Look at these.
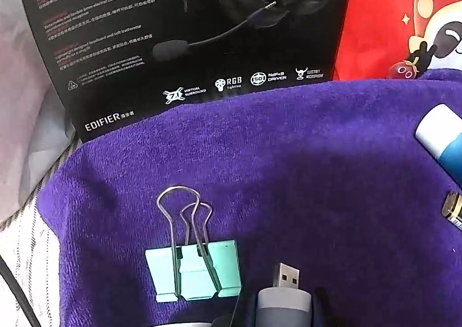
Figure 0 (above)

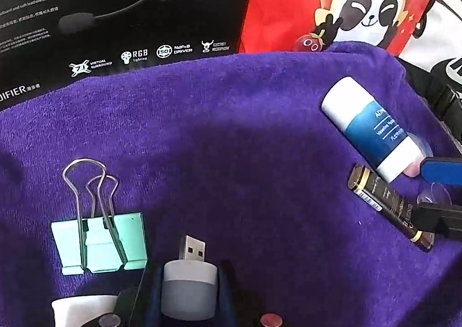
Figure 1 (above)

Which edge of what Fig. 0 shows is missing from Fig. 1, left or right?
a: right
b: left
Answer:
b
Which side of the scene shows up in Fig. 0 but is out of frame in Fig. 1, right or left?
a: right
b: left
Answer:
b
